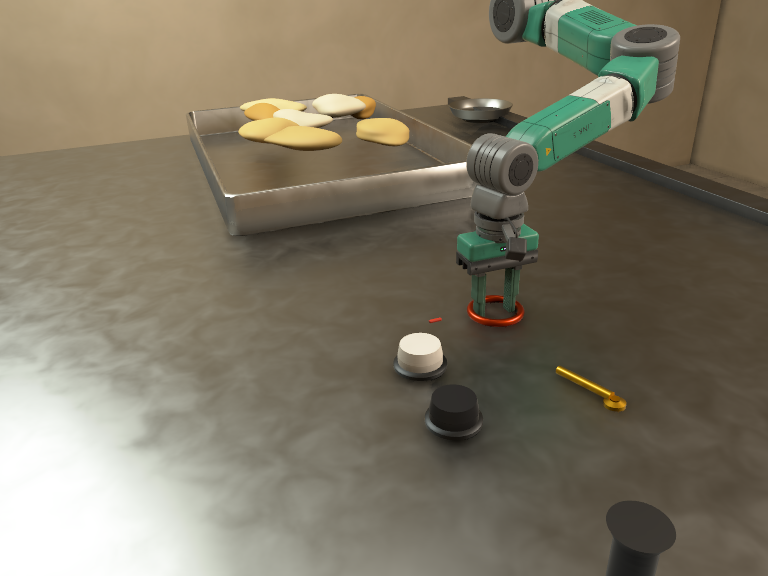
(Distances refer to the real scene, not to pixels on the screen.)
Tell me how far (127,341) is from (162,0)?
260.2cm

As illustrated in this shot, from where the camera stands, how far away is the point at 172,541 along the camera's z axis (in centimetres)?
58.6

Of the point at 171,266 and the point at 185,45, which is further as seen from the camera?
the point at 185,45

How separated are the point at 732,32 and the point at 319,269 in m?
4.184

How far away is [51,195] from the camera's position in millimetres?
1561

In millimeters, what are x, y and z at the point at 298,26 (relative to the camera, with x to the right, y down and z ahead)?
(-449, -1373, 3221)

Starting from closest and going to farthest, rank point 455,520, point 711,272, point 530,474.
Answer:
1. point 455,520
2. point 530,474
3. point 711,272

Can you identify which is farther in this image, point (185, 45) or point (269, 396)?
point (185, 45)

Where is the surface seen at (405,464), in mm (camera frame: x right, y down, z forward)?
(23, 191, 666)

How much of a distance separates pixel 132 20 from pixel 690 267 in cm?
285.0

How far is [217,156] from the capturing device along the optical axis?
5.932ft

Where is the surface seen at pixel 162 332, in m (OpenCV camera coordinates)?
(-0.337, 0.068, 0.934)

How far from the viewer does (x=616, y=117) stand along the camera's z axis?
2.923 feet

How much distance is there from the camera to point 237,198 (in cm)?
122.5

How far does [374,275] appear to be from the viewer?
3.547 feet

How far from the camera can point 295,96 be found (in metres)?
3.367

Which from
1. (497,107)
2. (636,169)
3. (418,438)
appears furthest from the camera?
(497,107)

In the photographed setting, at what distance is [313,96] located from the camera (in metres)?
3.401

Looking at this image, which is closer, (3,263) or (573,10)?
(573,10)

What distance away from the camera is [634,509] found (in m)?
0.387

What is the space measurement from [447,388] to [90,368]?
0.502 m

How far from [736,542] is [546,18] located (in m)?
0.934

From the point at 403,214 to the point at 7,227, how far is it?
88.2cm
